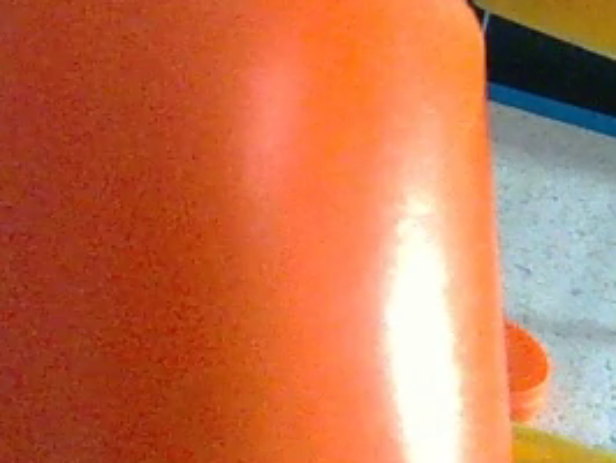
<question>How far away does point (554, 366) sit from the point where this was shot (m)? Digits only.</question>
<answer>0.403</answer>
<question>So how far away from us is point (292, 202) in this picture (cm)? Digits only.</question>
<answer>5.4</answer>
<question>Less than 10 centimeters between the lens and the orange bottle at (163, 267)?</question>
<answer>yes</answer>
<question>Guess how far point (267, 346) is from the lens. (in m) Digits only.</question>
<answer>0.053</answer>
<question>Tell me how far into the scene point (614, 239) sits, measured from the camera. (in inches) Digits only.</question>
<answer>19.9</answer>
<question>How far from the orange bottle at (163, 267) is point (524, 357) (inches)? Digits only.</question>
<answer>13.5</answer>
